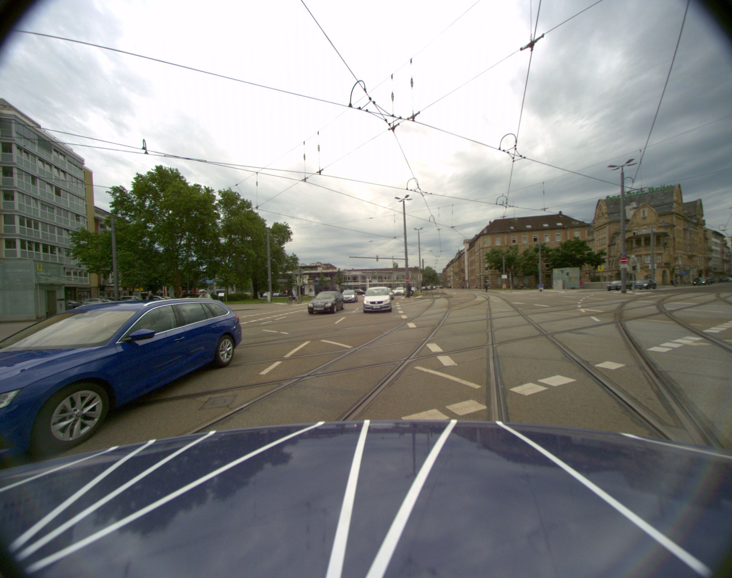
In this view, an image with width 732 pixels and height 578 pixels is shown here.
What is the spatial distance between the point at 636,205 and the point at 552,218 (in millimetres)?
28594

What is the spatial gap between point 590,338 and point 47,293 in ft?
105

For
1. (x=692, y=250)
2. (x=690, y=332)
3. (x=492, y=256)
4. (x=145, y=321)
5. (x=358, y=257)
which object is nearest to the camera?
(x=145, y=321)

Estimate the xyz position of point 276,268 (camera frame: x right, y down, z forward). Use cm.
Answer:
(-1814, -471, 5117)

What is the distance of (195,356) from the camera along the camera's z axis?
446 centimetres

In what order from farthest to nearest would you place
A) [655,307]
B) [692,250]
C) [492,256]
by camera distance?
[692,250] → [492,256] → [655,307]

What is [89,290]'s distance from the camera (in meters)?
41.5

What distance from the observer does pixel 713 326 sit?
8.10 metres

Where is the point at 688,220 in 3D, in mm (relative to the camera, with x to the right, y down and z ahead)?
(96877, -21581, 77579)

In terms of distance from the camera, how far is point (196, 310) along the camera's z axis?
495 cm

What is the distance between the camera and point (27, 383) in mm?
2532

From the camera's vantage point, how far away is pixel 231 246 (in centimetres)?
4548

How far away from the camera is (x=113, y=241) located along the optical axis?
30.0m

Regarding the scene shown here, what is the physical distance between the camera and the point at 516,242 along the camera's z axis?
6202 centimetres

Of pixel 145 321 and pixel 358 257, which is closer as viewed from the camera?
pixel 145 321

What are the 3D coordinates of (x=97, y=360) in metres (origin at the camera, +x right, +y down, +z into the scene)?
(-3.18, 0.81, 3.03)

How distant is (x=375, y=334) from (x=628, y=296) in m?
24.3

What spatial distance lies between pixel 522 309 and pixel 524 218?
224ft

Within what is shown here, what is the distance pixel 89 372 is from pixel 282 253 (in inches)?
1995

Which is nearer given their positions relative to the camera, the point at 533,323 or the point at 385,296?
the point at 533,323

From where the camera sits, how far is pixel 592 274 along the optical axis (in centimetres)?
7181

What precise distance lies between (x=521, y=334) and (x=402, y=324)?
4.33 metres

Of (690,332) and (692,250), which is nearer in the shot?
(690,332)
